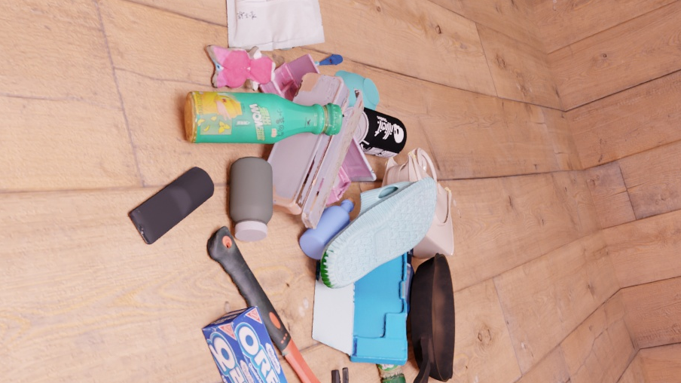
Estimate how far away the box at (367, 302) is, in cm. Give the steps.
Edges: (403, 254), (403, 365)
Actual size ≈ 18.1 cm
Size in the image = 365 − 254 = 111 px
Focal length ≈ 690 px
Depth = focal length × actual size / size in the image = 690 × 18.1 / 111 = 112.5 cm
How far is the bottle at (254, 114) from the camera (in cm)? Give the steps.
Edges: (183, 118), (342, 120)
Actual size ≈ 21.4 cm
Size in the image = √((342 − 183)² + (120 − 118)²) = 159 px
Depth = focal length × actual size / size in the image = 690 × 21.4 / 159 = 92.9 cm
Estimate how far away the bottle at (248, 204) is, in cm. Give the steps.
Edges: (251, 157), (251, 241)
Actual size ≈ 11.6 cm
Size in the image = 241 − 157 = 84 px
Depth = focal length × actual size / size in the image = 690 × 11.6 / 84 = 95.3 cm
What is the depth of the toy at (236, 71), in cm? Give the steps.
Edges: (212, 62), (275, 64)
Actual size ≈ 9.3 cm
Size in the image = √((275 − 212)² + (64 − 62)²) = 63 px
Depth = focal length × actual size / size in the image = 690 × 9.3 / 63 = 101.9 cm
